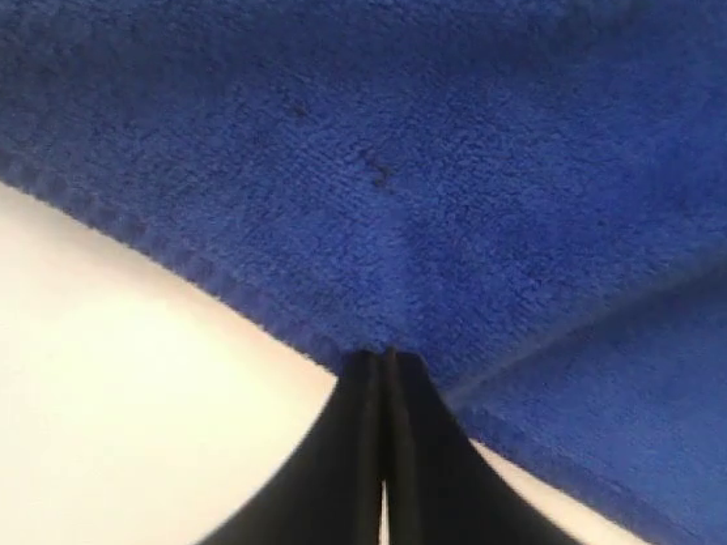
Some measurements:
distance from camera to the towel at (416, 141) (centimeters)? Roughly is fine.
Depth: 12 cm.
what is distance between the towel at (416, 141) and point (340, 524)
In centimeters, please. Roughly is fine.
That's roughly 8 cm.
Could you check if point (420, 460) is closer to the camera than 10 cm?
Yes
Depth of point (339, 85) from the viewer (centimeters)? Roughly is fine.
The camera is 12 cm from point (339, 85).
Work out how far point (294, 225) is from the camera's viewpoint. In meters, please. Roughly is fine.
The camera is 0.12 m from point (294, 225).
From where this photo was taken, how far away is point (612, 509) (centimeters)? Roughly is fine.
Maybe 15 cm.
